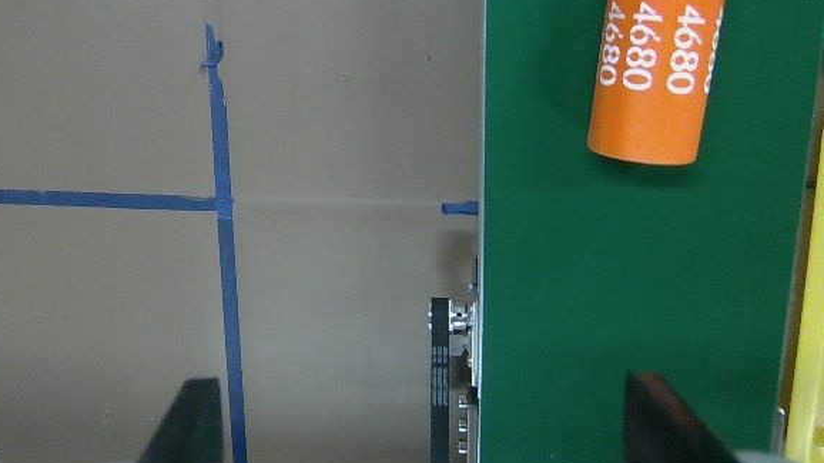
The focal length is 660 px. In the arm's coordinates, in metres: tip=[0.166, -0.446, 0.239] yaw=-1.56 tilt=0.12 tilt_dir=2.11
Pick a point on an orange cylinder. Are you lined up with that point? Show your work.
Orange cylinder: pixel (663, 9)
Where the gripper would land: (432, 178)
Error right in the image ≈ 0.095 m
Error up in the image ≈ 0.093 m
Image right, in the arm's axes = (cos(yaw), sin(yaw)) = (cos(-1.56), sin(-1.56)) = (0.011, -1.000)
Image up, in the arm's axes = (-sin(yaw), cos(yaw)) = (1.000, 0.011)
Move = error right × image right + error up × image up = 0.095 × (0.011, -1.000) + 0.093 × (1.000, 0.011) = (0.094, -0.094) m
Goal = tip + move = (0.166, -0.446) + (0.094, -0.094) = (0.260, -0.540) m
Length of the move = √(0.094² + (-0.094)²) = 0.133 m
Lined up (within 0.02 m)? 0.133 ≥ 0.02, so no
